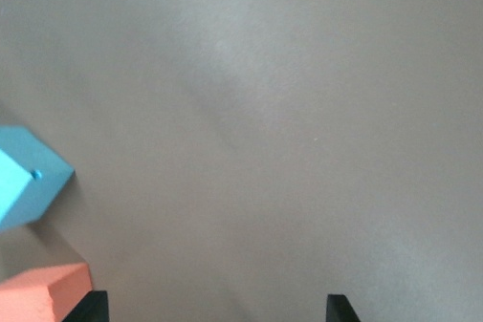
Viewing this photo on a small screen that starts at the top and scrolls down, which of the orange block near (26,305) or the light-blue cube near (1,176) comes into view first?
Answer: The light-blue cube.
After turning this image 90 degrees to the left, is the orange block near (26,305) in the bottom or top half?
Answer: Bottom.
